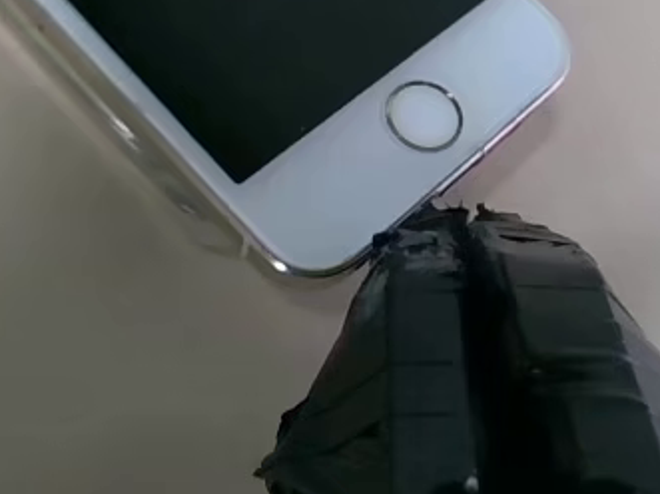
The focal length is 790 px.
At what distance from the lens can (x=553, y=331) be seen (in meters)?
0.066

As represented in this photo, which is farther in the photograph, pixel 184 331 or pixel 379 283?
pixel 184 331

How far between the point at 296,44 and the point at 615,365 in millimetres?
64

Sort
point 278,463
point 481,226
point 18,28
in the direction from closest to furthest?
point 278,463 < point 481,226 < point 18,28

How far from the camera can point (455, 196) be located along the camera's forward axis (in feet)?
0.383

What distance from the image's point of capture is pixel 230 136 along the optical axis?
0.103m

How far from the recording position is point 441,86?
111 millimetres

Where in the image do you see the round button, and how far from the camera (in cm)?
(425,116), 10.9 cm

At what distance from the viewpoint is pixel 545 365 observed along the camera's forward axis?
0.063 m

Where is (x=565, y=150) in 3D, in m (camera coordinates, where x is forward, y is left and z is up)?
(0.124, -0.038, 0.016)

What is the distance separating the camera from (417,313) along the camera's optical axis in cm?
6.9

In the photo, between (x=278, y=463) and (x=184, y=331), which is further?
(x=184, y=331)

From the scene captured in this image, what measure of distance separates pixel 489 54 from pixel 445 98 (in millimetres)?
11

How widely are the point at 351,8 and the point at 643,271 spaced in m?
0.061

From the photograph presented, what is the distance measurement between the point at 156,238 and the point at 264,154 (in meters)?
0.018

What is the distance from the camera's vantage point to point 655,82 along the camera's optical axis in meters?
0.133

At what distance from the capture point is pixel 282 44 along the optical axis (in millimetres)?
107

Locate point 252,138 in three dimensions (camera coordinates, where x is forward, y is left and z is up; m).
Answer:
(0.103, 0.010, 0.014)
